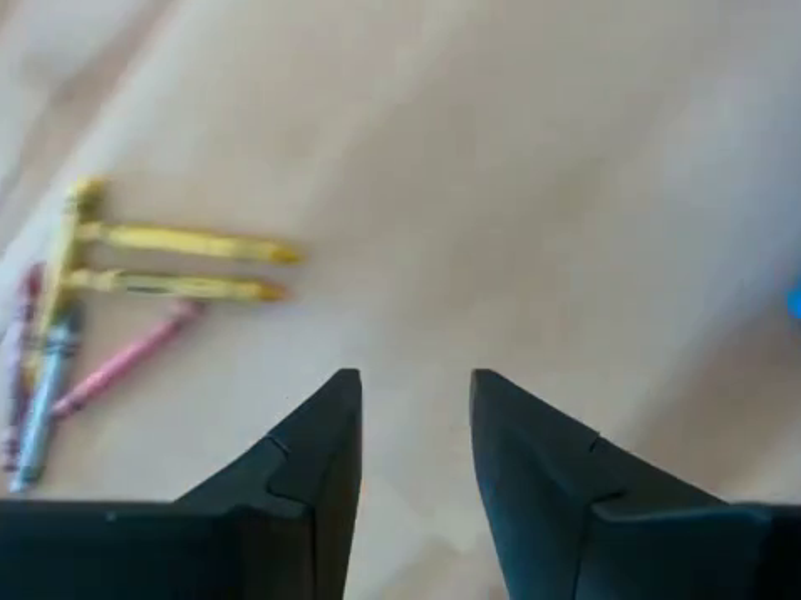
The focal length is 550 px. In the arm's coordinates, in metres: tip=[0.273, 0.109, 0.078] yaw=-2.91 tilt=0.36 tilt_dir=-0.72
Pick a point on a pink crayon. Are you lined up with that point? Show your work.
Pink crayon: pixel (151, 342)
Where the gripper would land: (453, 341)
Error right in the image ≈ -0.122 m
Error up in the image ≈ -0.003 m
Image right, in the arm's axes = (cos(yaw), sin(yaw)) = (cos(-2.91), sin(-2.91)) = (-0.973, -0.230)
Image up, in the arm's axes = (-sin(yaw), cos(yaw)) = (0.230, -0.973)
Move = error right × image right + error up × image up = -0.122 × (-0.973, -0.230) + (-0.003) × (0.230, -0.973) = (0.118, 0.031) m
Target = tip + move = (0.273, 0.109) + (0.118, 0.031) = (0.391, 0.140) m
Distance to move = √(0.118² + 0.031²) = 0.122 m
Lined up (within 0.02 m)? 0.122 ≥ 0.02, so no
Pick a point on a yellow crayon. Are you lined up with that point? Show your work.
Yellow crayon: pixel (185, 287)
Where the gripper would land: (453, 341)
Error right in the image ≈ -0.104 m
Error up in the image ≈ 0.019 m
Image right, in the arm's axes = (cos(yaw), sin(yaw)) = (cos(-2.91), sin(-2.91)) = (-0.973, -0.230)
Image up, in the arm's axes = (-sin(yaw), cos(yaw)) = (0.230, -0.973)
Move = error right × image right + error up × image up = -0.104 × (-0.973, -0.230) + 0.019 × (0.230, -0.973) = (0.106, 0.005) m
Target = tip + move = (0.273, 0.109) + (0.106, 0.005) = (0.379, 0.114) m
Distance to move = √(0.106² + 0.005²) = 0.106 m
Lined up (within 0.02 m)? 0.106 ≥ 0.02, so no
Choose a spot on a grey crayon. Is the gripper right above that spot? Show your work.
Grey crayon: pixel (61, 347)
Where the gripper would land: (453, 341)
Error right in the image ≈ -0.161 m
Error up in the image ≈ -0.005 m
Image right, in the arm's axes = (cos(yaw), sin(yaw)) = (cos(-2.91), sin(-2.91)) = (-0.973, -0.230)
Image up, in the arm's axes = (-sin(yaw), cos(yaw)) = (0.230, -0.973)
Move = error right × image right + error up × image up = -0.161 × (-0.973, -0.230) + (-0.005) × (0.230, -0.973) = (0.156, 0.042) m
Target = tip + move = (0.273, 0.109) + (0.156, 0.042) = (0.429, 0.151) m
Distance to move = √(0.156² + 0.042²) = 0.162 m
Lined up (within 0.02 m)? 0.162 ≥ 0.02, so no
